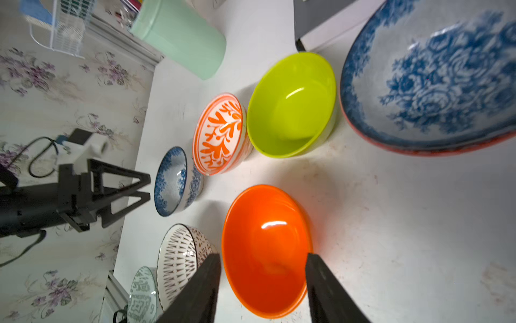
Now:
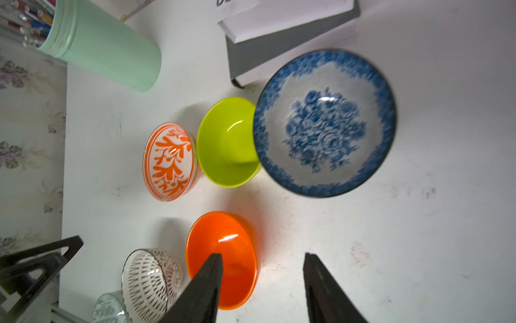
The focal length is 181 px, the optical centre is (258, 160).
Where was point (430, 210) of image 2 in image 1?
out of view
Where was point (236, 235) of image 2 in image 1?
[284, 223]
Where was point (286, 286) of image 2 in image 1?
hidden
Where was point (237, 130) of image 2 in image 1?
[295, 100]
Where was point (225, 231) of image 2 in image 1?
[272, 215]
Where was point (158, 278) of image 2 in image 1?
[192, 263]
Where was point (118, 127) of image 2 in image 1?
[181, 114]
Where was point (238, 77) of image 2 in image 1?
[303, 37]
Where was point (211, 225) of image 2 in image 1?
[256, 203]
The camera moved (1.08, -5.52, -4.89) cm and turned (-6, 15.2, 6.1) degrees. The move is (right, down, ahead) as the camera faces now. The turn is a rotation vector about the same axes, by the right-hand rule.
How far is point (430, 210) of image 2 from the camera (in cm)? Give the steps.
Same point in image 1: out of view, so can't triangulate
Depth by eye ≈ 18.9 cm
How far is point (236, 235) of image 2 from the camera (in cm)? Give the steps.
Same point in image 1: (284, 223)
Lens distortion: small, but non-square pixels can throw off triangulation
Depth by eye ≈ 27.0 cm
